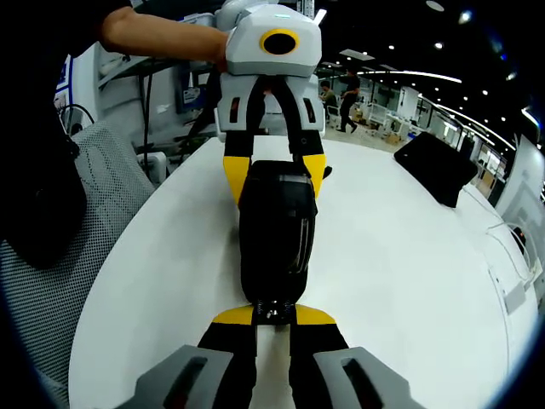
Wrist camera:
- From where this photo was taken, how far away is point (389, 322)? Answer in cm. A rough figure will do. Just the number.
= 11
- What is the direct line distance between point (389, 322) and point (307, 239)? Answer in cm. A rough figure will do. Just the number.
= 11
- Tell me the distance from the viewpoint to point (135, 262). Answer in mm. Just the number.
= 142
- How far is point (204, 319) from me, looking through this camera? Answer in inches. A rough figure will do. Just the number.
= 4
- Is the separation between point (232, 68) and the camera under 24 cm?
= yep
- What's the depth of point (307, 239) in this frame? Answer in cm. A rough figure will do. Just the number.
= 10
